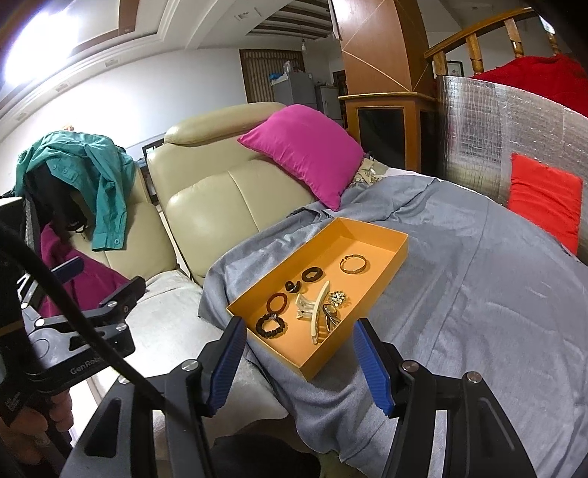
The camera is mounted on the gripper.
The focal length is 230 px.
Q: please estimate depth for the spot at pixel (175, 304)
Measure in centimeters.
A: 49.7
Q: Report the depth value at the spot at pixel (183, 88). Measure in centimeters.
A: 312.7
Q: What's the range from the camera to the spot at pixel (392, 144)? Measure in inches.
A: 38.6
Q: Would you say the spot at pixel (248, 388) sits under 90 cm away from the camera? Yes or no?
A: Yes.
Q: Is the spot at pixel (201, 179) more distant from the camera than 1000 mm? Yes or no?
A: No.
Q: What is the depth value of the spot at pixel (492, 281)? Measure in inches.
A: 14.4
